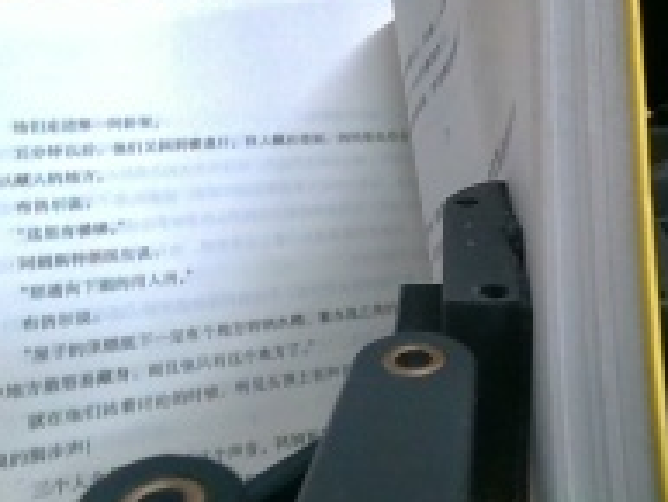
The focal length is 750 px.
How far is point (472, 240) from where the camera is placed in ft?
0.317

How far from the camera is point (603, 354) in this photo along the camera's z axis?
0.239ft

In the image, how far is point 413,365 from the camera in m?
0.079

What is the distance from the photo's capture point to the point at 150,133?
0.594 ft

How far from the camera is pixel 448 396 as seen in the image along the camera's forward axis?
71mm

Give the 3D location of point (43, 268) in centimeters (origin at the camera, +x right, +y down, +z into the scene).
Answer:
(-5.7, 0.4, 16.8)

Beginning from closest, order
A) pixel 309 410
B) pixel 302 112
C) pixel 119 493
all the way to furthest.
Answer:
pixel 119 493 < pixel 309 410 < pixel 302 112

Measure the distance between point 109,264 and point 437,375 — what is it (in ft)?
0.367

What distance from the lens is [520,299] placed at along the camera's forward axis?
0.269 ft

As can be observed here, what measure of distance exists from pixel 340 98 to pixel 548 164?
11.8cm

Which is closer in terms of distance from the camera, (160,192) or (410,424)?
(410,424)

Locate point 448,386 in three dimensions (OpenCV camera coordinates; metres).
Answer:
(0.011, 0.013, 0.072)

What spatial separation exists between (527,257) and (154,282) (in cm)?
10.2

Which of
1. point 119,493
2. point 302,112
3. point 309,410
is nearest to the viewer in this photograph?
point 119,493

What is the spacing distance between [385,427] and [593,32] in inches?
1.82

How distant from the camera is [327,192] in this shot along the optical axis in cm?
18.3

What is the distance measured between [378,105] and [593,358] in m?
0.128

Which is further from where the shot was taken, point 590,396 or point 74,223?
point 74,223

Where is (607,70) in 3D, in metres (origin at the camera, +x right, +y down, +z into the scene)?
(0.029, -0.019, 0.076)

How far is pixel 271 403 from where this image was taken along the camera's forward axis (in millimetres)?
167

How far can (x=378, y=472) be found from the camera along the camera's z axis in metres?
0.061

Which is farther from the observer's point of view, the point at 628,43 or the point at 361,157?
the point at 361,157
